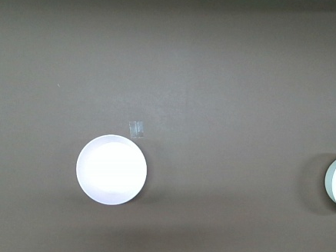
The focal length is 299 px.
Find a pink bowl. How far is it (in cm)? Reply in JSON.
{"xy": [112, 170], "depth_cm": 54.8}
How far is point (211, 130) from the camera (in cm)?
54.9
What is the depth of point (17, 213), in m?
0.550
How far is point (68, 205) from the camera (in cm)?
55.2
